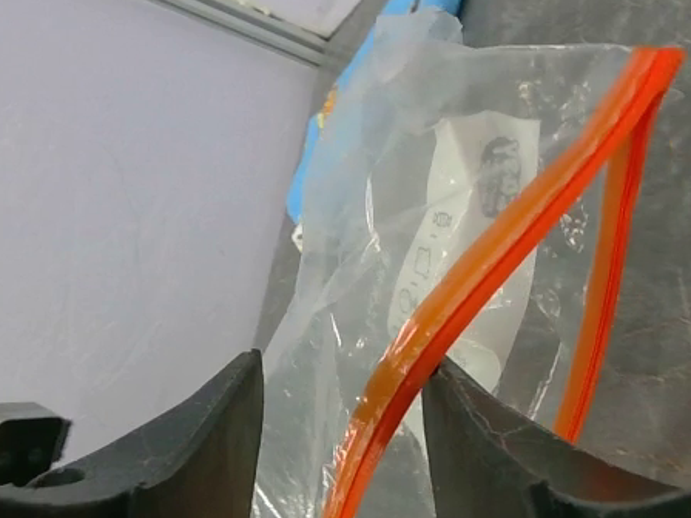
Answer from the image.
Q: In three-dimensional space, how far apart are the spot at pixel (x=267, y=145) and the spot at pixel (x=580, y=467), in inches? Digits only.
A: 28.9
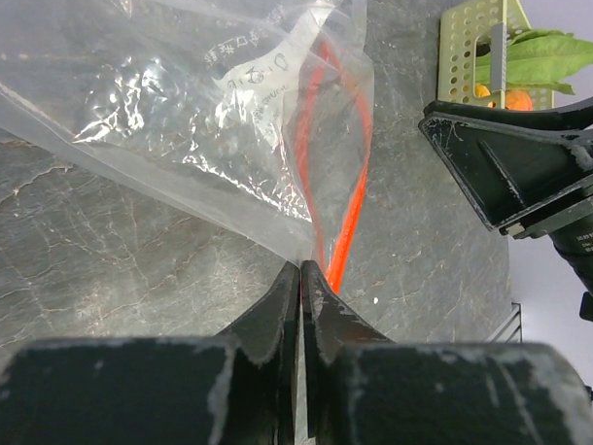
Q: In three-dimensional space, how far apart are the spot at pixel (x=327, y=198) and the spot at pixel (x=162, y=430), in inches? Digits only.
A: 11.4
